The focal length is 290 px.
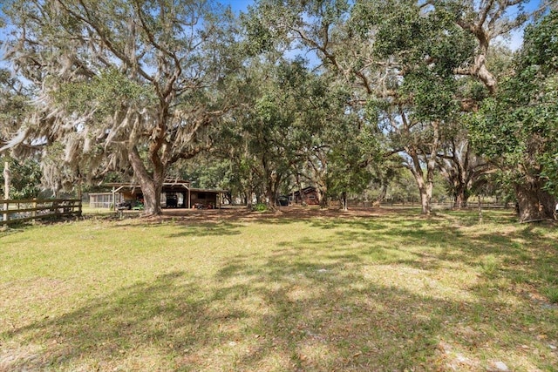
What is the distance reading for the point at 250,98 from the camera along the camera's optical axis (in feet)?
47.6

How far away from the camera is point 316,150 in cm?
2361

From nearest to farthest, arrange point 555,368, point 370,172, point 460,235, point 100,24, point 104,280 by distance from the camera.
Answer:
1. point 555,368
2. point 104,280
3. point 460,235
4. point 100,24
5. point 370,172

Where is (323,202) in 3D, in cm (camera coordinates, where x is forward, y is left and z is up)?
(2958, -452, -167)

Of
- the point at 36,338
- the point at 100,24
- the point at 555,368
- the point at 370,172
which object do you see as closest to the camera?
the point at 555,368

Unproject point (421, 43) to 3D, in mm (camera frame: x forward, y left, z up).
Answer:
(8266, -4007, 4019)

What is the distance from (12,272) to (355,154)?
58.1 ft

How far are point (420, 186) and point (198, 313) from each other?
65.2 ft

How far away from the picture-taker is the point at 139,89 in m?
10.2

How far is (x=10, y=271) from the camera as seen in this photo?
5129 millimetres

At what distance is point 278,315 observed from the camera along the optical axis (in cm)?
334

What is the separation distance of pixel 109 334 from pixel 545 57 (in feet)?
29.3

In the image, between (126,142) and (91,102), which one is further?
(126,142)

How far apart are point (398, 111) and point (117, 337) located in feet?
56.8

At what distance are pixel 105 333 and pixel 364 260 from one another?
4636 mm

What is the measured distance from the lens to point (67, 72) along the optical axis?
39.5ft

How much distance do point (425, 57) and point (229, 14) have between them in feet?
27.2

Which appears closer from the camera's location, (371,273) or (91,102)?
(371,273)

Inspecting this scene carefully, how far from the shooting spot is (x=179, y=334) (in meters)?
2.91

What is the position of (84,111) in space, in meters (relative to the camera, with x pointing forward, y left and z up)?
(10.82, 7.17, 2.73)

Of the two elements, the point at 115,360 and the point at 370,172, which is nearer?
the point at 115,360

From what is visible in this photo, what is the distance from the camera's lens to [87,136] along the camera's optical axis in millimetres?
11016

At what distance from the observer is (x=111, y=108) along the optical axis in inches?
409
